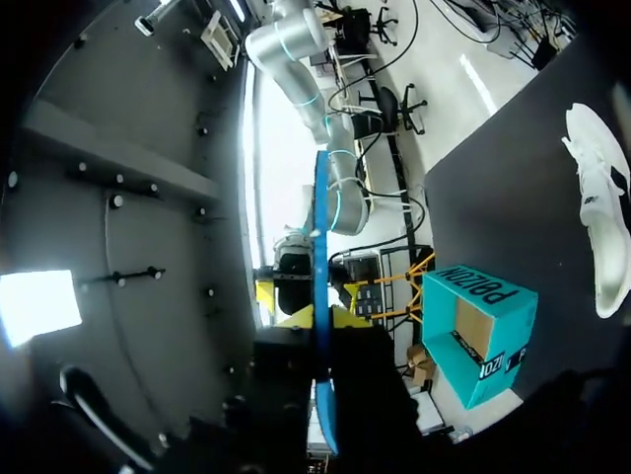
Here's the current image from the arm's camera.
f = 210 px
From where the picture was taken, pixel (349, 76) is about 3031 millimeters away.
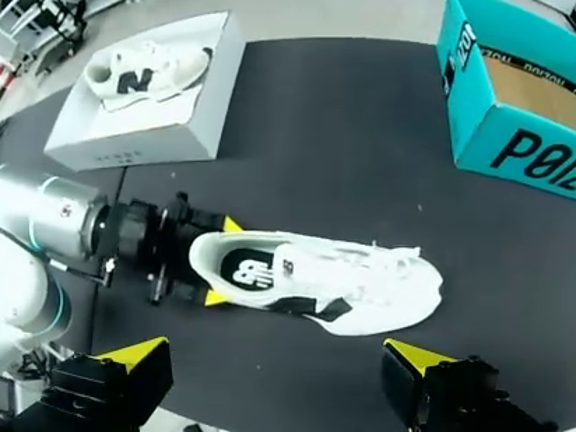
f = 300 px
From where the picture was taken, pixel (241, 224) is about 424 millimeters away.
